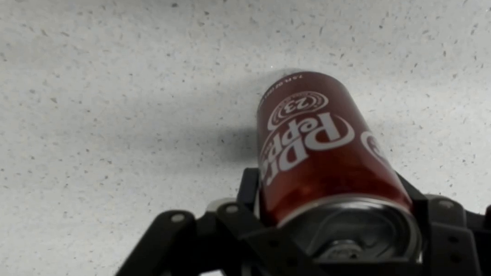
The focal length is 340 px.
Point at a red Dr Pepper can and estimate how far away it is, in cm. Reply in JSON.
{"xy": [335, 199], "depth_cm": 11.6}
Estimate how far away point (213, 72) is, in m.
0.195
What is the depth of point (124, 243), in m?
0.277
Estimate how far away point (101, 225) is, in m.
0.264
